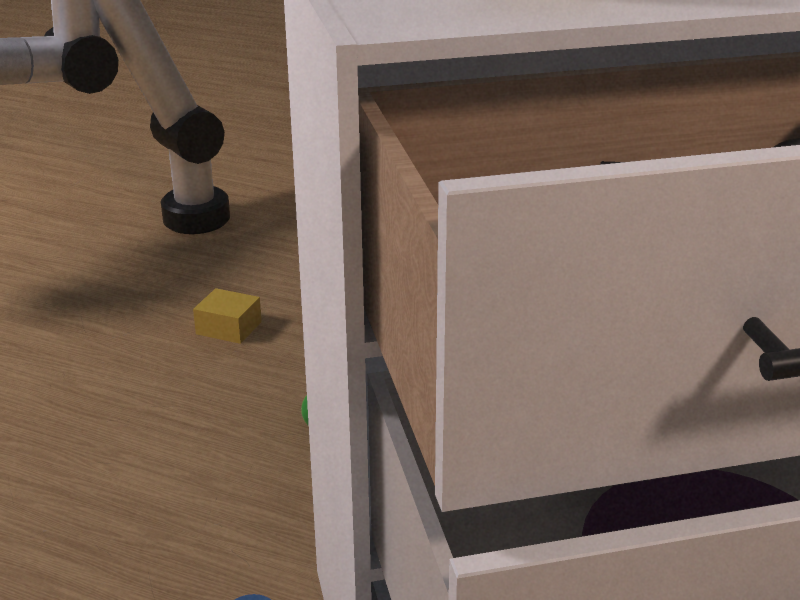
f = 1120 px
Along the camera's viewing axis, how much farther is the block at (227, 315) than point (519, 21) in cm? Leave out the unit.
66.8
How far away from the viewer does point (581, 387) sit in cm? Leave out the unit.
46.1
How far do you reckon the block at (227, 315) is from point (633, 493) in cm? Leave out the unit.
61.9
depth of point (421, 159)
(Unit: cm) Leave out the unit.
60.6
